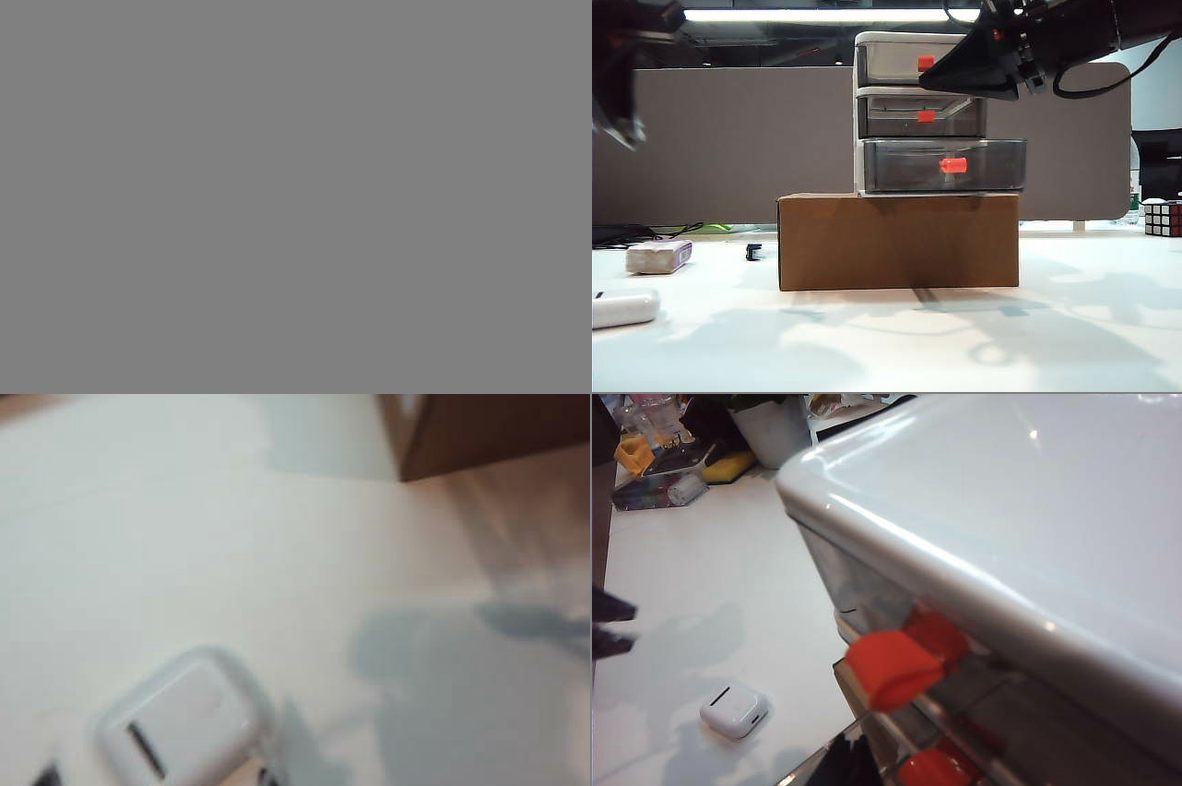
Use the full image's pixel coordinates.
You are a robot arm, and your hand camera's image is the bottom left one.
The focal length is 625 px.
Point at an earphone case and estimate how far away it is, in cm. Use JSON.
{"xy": [180, 731], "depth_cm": 22.2}
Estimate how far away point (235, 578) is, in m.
0.264
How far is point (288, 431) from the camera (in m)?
0.288
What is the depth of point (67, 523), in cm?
28.7
